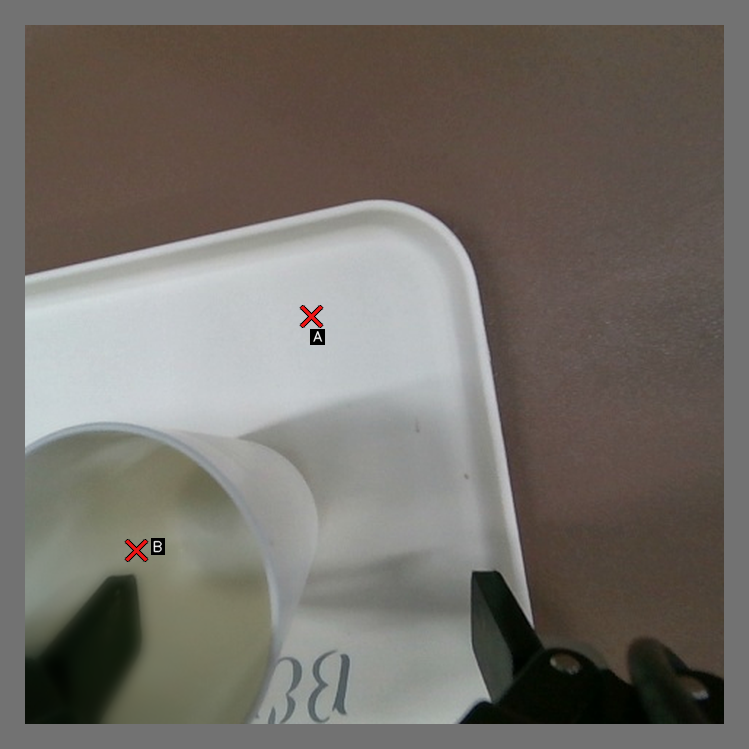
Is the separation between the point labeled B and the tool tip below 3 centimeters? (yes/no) No
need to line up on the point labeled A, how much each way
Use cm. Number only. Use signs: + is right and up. [+0.1, +7.6]
